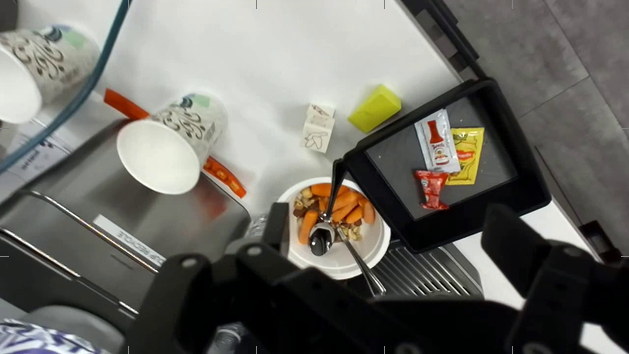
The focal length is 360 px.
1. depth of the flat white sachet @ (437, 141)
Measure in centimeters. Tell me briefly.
41.2 centimeters.
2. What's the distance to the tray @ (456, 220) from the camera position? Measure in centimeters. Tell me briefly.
Depth: 45.2 centimeters.
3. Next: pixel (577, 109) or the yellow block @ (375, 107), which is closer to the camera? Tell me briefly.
The yellow block @ (375, 107), I think.
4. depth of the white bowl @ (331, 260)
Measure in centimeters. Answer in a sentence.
The depth is 50.8 centimeters.
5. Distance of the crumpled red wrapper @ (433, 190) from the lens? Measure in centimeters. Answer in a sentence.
That's 43.9 centimeters.
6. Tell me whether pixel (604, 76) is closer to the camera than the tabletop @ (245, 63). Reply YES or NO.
NO
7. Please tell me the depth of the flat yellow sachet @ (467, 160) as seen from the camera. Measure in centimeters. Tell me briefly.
41.9 centimeters from the camera.
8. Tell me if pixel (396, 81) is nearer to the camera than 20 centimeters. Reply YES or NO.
NO
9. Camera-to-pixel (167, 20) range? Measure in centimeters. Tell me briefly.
40.8 centimeters.
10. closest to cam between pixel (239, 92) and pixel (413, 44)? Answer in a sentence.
Pixel (413, 44) is closer to the camera.
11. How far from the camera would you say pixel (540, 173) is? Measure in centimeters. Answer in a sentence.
Its depth is about 37.9 centimeters.
